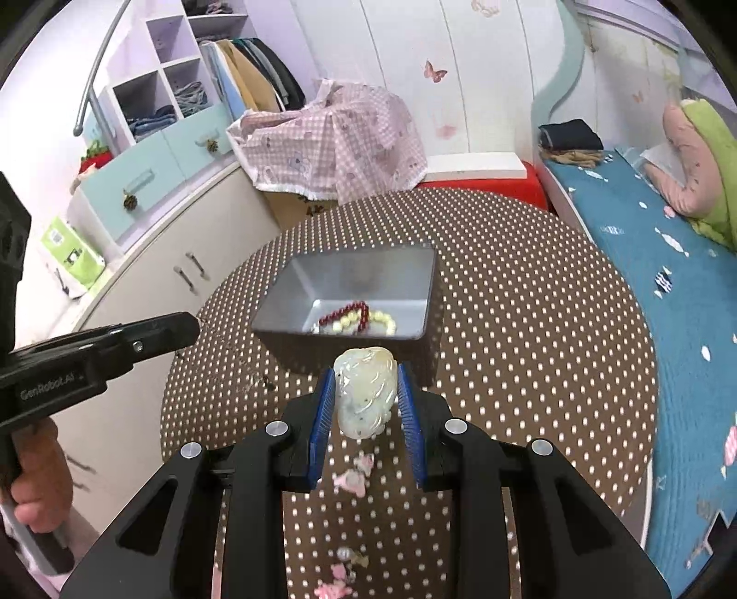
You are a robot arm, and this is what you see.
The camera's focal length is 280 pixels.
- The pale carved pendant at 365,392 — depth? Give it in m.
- Close to 0.119 meters.
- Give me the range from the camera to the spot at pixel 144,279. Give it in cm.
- I'd estimate 66.0 centimeters.
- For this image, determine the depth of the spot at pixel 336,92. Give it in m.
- Its depth is about 1.168 meters.
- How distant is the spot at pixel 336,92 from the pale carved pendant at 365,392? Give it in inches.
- It's about 61.4 inches.
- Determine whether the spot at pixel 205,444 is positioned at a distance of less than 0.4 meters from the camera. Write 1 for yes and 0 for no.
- 1
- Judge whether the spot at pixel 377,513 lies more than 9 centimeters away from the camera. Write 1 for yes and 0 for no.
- 1
